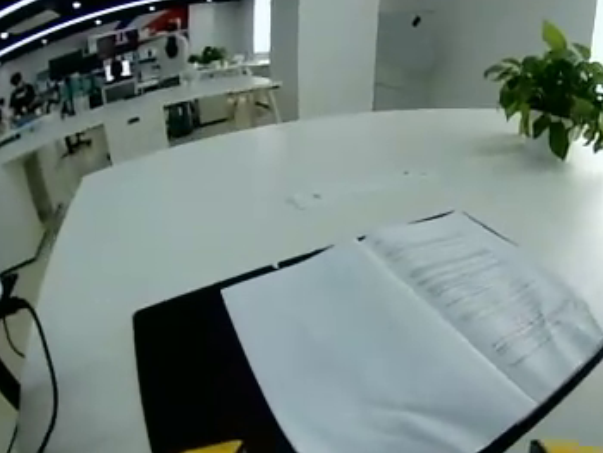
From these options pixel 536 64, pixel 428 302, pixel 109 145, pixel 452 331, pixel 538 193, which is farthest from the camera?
pixel 109 145

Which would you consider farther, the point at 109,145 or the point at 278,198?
the point at 109,145

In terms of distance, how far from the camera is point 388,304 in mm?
357

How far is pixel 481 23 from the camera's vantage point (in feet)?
7.83

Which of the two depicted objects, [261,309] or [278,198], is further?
[278,198]

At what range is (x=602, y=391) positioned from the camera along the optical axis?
0.22m

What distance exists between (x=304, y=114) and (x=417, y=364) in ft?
9.35

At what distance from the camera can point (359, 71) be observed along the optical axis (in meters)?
2.94

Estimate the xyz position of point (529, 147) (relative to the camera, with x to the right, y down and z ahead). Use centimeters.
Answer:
(65.5, -26.2, 90.9)

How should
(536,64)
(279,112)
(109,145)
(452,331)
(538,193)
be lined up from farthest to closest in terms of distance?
(279,112) > (109,145) > (536,64) > (538,193) > (452,331)

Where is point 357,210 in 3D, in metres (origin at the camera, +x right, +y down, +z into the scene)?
(0.086, -0.024, 0.559)

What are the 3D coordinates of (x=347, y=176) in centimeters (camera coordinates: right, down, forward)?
(8.4, -9.6, 68.6)

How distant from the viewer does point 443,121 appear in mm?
1136

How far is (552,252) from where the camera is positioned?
0.42 meters

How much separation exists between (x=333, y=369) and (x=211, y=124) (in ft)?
16.08

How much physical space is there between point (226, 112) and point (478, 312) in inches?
197.69

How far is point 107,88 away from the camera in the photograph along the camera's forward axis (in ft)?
11.51

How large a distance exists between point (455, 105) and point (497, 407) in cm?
314.5

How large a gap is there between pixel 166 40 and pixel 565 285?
477.3 centimetres

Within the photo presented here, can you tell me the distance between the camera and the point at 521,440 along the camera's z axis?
0.674 ft

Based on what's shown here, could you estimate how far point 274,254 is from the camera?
1.543ft

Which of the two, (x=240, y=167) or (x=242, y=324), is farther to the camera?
(x=240, y=167)

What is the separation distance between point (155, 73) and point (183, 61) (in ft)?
1.27
